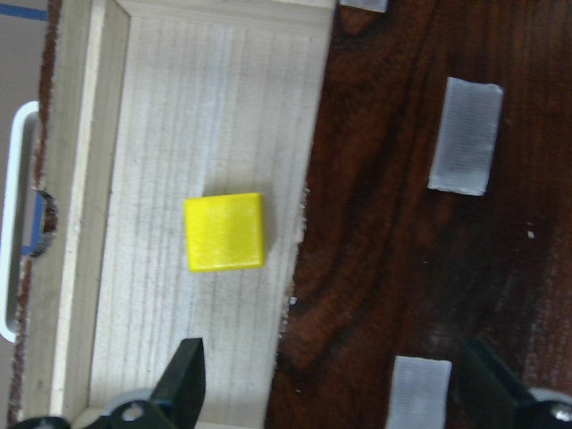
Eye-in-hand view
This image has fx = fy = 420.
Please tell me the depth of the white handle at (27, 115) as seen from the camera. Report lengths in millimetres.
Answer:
It's 274 millimetres away.
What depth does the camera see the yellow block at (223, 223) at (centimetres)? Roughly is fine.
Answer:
That's 26 centimetres.
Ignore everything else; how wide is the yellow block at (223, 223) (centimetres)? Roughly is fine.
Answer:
Just about 5 centimetres.
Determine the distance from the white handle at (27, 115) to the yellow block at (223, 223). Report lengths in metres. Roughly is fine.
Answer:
Somewhere around 0.15 metres.
